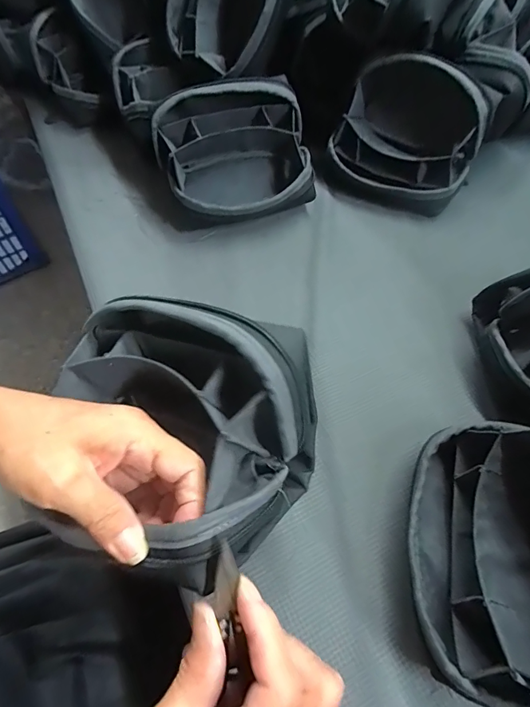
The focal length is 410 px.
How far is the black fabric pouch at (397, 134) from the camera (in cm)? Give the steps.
Edges: (443, 60), (379, 200)
Physical size ~ 17.7 cm
Apparent size = sqrt((443 - 379)**2 + (200 - 60)**2) = 154 px
Depth = focal length * physical size / apparent size = 410 * 17.7 / 154 = 47.1 cm
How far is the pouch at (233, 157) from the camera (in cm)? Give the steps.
Edges: (156, 158), (302, 127)
Physical size ~ 16.6 cm
Apparent size = sqrt((302 - 156)**2 + (158 - 127)**2) = 149 px
Depth = focal length * physical size / apparent size = 410 * 16.6 / 149 = 45.7 cm
